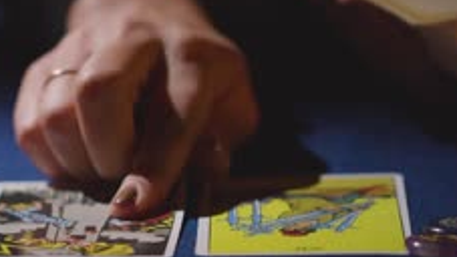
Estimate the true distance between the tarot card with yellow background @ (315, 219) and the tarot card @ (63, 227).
8.6 centimetres

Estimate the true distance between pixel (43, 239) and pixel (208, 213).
6.0 centimetres

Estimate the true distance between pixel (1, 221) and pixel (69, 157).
4.4 centimetres

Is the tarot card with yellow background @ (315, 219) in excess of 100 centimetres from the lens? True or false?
False

